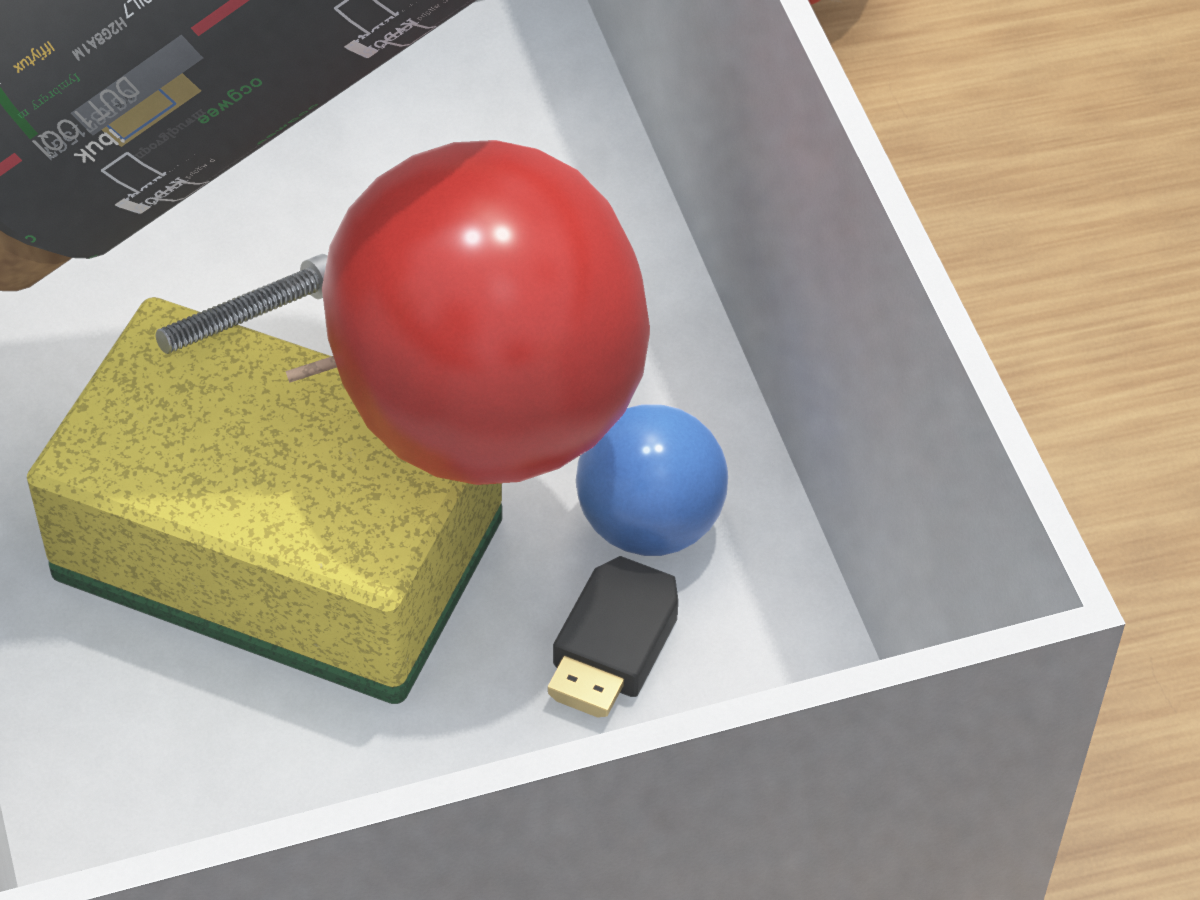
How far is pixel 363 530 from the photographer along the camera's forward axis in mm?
581

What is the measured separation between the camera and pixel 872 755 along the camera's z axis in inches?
19.10

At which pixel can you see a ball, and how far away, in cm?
(653, 481), 60.1 cm

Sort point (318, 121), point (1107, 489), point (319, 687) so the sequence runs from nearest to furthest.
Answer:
1. point (319, 687)
2. point (1107, 489)
3. point (318, 121)

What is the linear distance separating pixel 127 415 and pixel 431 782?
0.566 feet

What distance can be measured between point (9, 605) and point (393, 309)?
0.13 m

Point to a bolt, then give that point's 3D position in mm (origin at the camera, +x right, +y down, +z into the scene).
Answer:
(245,306), at (-78, -31, 612)

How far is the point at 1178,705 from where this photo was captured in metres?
0.61

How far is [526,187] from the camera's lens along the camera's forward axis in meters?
0.55

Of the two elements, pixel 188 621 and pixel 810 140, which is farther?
pixel 188 621

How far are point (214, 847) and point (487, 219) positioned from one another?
0.15m

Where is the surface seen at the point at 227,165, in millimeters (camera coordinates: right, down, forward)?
(-73, -56, 551)

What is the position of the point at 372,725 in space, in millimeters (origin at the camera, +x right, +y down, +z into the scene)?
(-49, 59, 598)

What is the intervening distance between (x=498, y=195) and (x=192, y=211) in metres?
0.16

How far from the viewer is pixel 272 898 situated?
1.508ft

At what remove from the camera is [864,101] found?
716 millimetres

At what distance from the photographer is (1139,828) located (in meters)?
0.59

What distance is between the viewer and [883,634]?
602 mm

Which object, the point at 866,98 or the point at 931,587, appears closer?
the point at 931,587
